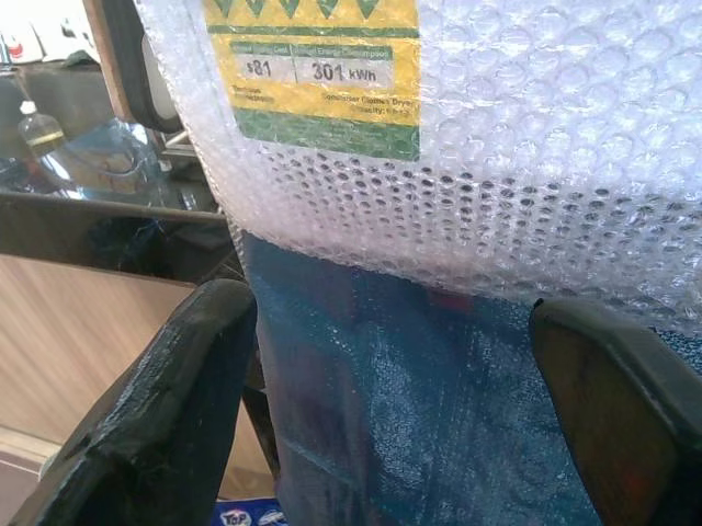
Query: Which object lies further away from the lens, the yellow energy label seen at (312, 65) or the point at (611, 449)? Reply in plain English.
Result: Of the yellow energy label seen at (312, 65) and the point at (611, 449), the camera is farther from the yellow energy label seen at (312, 65).
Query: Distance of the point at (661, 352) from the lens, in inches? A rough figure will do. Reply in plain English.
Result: From the viewpoint of this photo, the point at (661, 352) is 3in away.
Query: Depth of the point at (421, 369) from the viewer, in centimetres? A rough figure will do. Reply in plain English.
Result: The z-distance from the camera to the point at (421, 369) is 25cm.
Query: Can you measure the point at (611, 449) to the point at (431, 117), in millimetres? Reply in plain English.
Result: Taking depth into account, the point at (611, 449) and the point at (431, 117) are 111mm apart.
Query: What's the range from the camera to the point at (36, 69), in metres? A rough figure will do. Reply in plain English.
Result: Seen from the camera, the point at (36, 69) lies at a depth of 0.96m.
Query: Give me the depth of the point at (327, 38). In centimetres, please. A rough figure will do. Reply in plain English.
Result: The point at (327, 38) sits 14cm from the camera.
